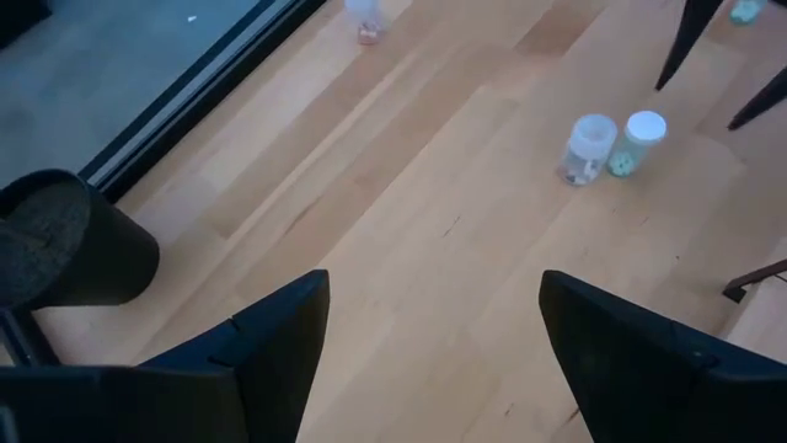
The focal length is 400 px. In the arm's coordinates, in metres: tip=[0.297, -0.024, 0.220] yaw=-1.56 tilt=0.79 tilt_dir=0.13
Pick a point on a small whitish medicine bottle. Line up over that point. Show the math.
Small whitish medicine bottle: at (594, 133)
Where the gripper would land: (447, 371)
Gap right in the image ≈ 0.123 m
Gap up in the image ≈ 0.163 m
Image right, in the arm's axes = (cos(yaw), sin(yaw)) = (cos(-1.56), sin(-1.56)) = (0.011, -1.000)
Image up, in the arm's axes = (-sin(yaw), cos(yaw)) = (1.000, 0.011)
Move = gap right × image right + gap up × image up = 0.123 × (0.011, -1.000) + 0.163 × (1.000, 0.011) = (0.164, -0.121) m
Goal = tip + move = (0.297, -0.024) + (0.164, -0.121) = (0.461, -0.145) m
Distance to move = √(0.164² + (-0.121)²) = 0.204 m
Already lined up (within 0.02 m)? 0.204 ≥ 0.02, so no
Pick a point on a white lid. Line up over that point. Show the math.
White lid: at (646, 127)
Where the gripper would land: (447, 371)
Gap right in the image ≈ 0.160 m
Gap up in the image ≈ 0.162 m
Image right, in the arm's axes = (cos(yaw), sin(yaw)) = (cos(-1.56), sin(-1.56)) = (0.011, -1.000)
Image up, in the arm's axes = (-sin(yaw), cos(yaw)) = (1.000, 0.011)
Move = gap right × image right + gap up × image up = 0.160 × (0.011, -1.000) + 0.162 × (1.000, 0.011) = (0.164, -0.158) m
Goal = tip + move = (0.297, -0.024) + (0.164, -0.158) = (0.461, -0.182) m
Distance to move = √(0.164² + (-0.158)²) = 0.228 m
Already lined up (within 0.02 m)? 0.228 ≥ 0.02, so no
